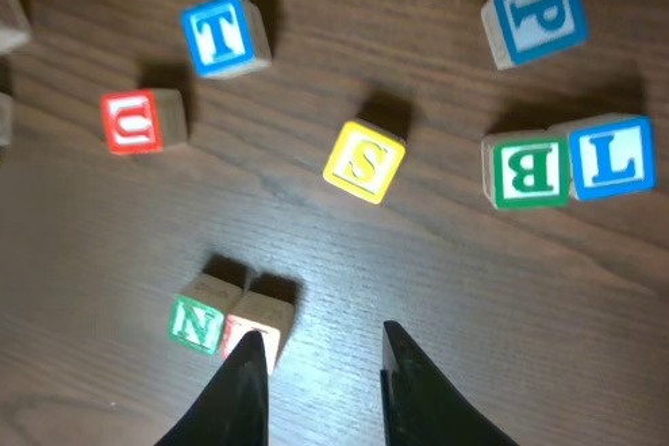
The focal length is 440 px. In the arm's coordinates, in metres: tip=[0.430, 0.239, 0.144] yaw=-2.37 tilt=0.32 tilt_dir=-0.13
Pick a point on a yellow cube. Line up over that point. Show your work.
Yellow cube: at (366, 154)
Spot straight below the gripper: (367, 218)
Offset right in the picture ~ 0.001 m
Offset up in the picture ~ 0.037 m
Picture right, in the arm's axes = (cos(yaw), sin(yaw)) = (cos(-2.37), sin(-2.37)) = (-0.717, -0.697)
Picture up, in the arm's axes = (-sin(yaw), cos(yaw)) = (0.697, -0.717)
Move = offset right * picture right + offset up * picture up = 0.001 * (-0.717, -0.697) + 0.037 * (0.697, -0.717) = (0.025, -0.027) m
Target = tip + move = (0.430, 0.239) + (0.025, -0.027) = (0.455, 0.212) m
Distance to move = sqrt(0.025**2 + (-0.027)**2) = 0.037 m
Lined up already (within 0.02 m)? 0.037 >= 0.02, so no
